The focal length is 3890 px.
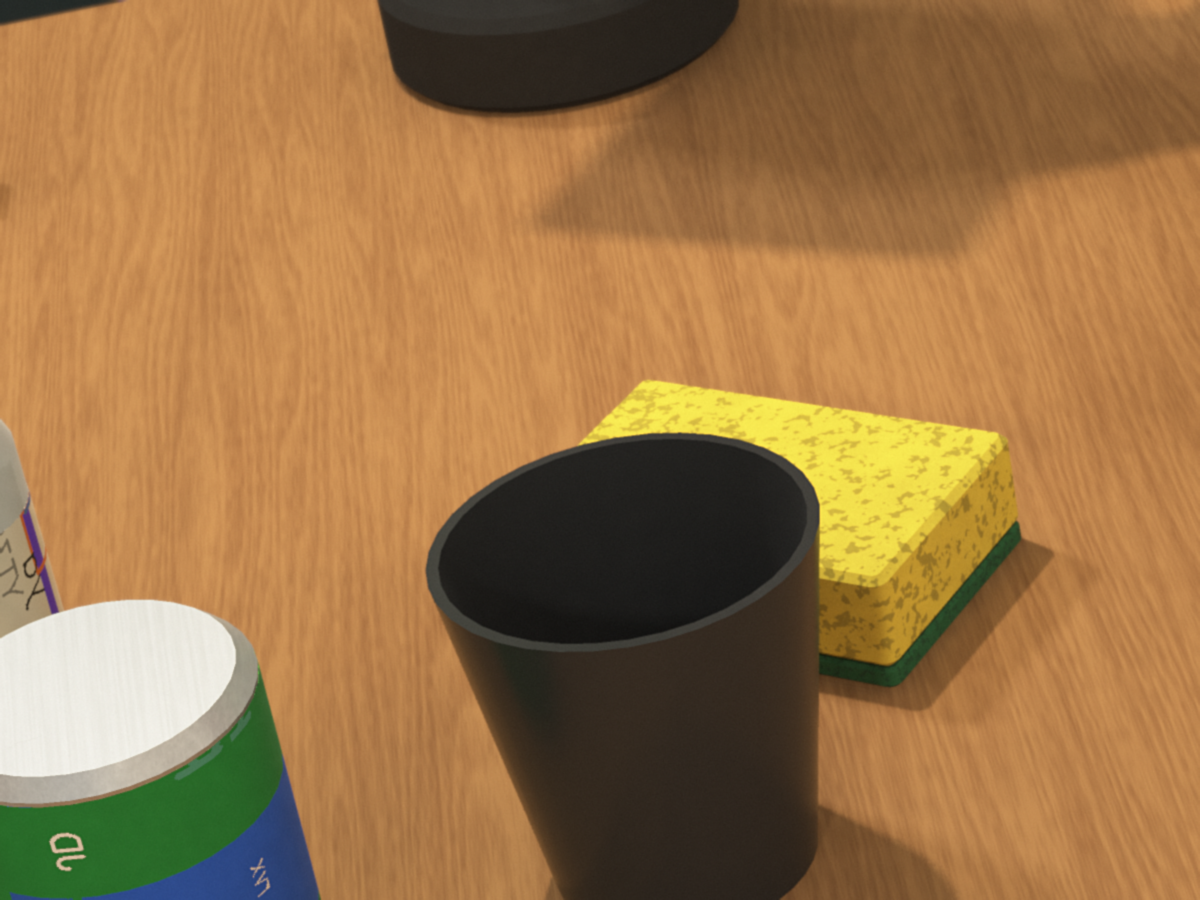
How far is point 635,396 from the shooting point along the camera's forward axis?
1.062 metres

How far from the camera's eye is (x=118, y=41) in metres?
1.421

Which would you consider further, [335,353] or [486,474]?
[335,353]

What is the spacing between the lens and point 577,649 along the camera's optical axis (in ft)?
2.800

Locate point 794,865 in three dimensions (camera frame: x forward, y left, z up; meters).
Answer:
(0.913, -0.046, -0.097)

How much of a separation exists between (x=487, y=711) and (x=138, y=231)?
43.1 cm

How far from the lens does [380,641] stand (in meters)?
1.040

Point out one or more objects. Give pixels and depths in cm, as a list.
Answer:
- cup [660,715]: 86.4 cm

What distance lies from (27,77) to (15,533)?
48.7 centimetres

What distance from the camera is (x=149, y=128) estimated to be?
1.350m

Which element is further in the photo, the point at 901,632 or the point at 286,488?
the point at 286,488

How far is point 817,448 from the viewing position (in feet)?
3.352

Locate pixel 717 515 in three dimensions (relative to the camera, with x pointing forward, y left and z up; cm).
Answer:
(92.7, -2.8, -1.6)

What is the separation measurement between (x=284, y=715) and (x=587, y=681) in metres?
0.179

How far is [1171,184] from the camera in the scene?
46.60 inches

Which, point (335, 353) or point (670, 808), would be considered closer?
point (670, 808)

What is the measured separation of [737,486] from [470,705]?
0.403 feet

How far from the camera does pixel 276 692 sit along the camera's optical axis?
1.028 m
